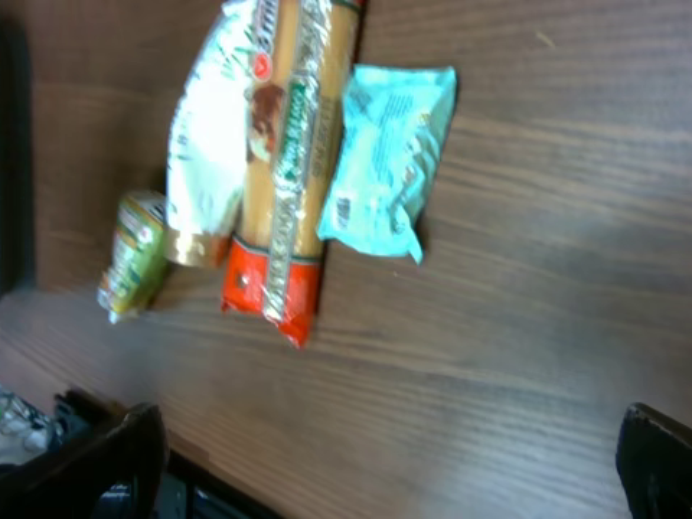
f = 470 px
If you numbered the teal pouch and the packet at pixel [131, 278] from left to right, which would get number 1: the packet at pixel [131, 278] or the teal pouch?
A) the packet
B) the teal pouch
A
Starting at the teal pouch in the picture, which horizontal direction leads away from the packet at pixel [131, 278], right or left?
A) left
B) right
B
